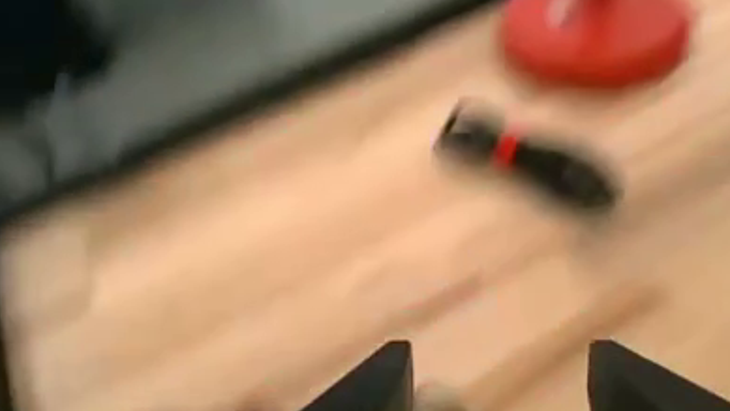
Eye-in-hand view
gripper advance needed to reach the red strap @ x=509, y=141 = 30.9 cm
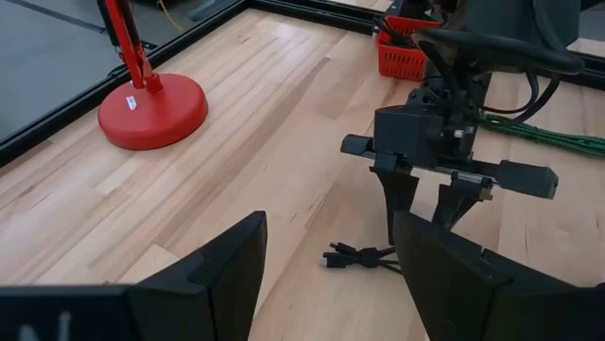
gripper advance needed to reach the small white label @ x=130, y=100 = 34.9 cm
